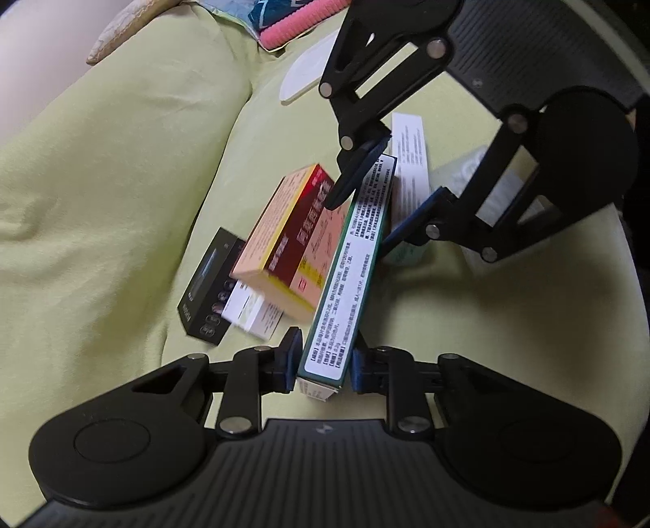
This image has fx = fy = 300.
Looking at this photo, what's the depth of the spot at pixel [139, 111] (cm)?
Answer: The depth is 48.0 centimeters.
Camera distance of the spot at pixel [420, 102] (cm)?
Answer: Somewhere near 26.7 centimeters.
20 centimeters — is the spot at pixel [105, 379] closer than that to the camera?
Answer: No.
